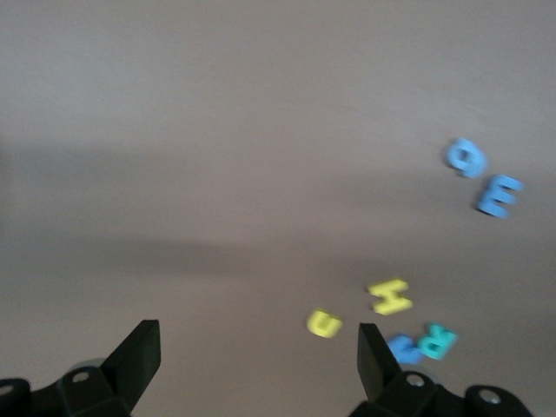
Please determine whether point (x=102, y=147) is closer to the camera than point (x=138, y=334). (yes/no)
no
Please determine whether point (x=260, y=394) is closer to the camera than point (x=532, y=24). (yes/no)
no
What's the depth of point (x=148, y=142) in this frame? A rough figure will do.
29 centimeters
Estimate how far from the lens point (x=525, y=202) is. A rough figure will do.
31 centimeters
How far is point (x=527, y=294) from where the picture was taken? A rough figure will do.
33 centimeters
